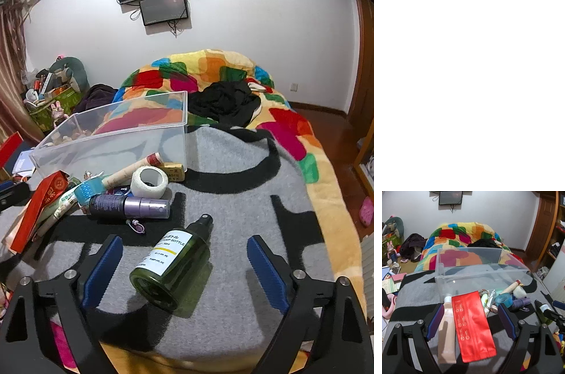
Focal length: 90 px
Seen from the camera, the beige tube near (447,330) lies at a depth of five inches.
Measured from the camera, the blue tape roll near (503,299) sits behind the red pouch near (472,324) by two inches.
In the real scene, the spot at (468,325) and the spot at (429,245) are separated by twenty-nine inches, point to point.
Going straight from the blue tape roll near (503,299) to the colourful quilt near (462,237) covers thirty inches.
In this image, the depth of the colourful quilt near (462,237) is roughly twenty-nine inches.
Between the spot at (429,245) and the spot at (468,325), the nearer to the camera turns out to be the spot at (468,325).
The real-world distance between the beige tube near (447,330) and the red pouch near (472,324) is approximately two inches.
